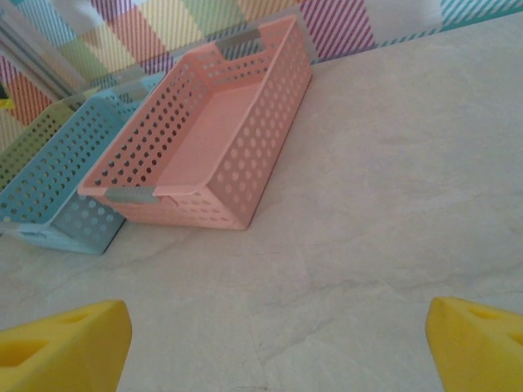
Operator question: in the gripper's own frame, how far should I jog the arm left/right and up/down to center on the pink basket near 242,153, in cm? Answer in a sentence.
In the gripper's own frame, pointing the fingers straight at the pink basket near 242,153 calls for a shift of 3.2 centimeters to the left and 4.3 centimeters down.
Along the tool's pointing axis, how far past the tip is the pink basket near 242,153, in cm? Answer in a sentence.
The approach depth from the fingertips to the pink basket near 242,153 is about 24.3 centimeters.
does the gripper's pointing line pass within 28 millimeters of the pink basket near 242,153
no
